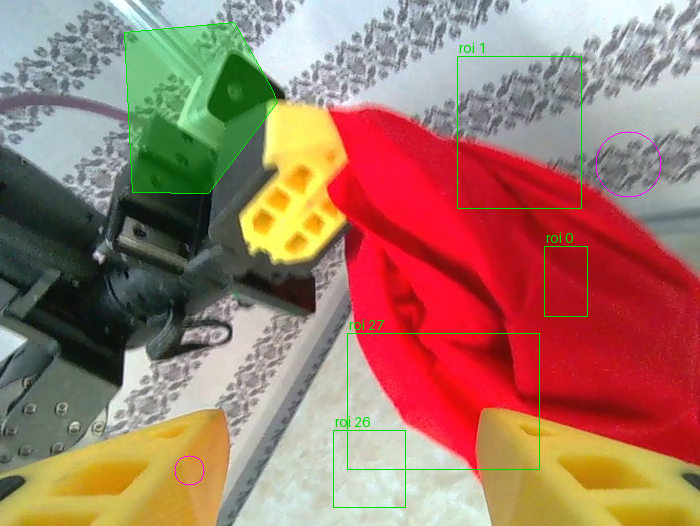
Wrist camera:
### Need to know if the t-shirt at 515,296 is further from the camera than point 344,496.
No

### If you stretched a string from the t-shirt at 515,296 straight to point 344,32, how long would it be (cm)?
About 51.0 centimeters, straight-line.

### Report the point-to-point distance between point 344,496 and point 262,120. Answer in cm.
Best guess: 54.6 centimeters.

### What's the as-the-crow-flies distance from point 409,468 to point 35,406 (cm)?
They're about 43.5 centimeters apart.

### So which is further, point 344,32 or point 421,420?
That would be point 344,32.

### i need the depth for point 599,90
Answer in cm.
The depth is 45.6 centimeters.

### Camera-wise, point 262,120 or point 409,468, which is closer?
Going with point 262,120.

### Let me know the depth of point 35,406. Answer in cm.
Roughly 21.0 centimeters from the viewpoint.

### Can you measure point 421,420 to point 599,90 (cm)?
I'd say 43.3 centimeters.

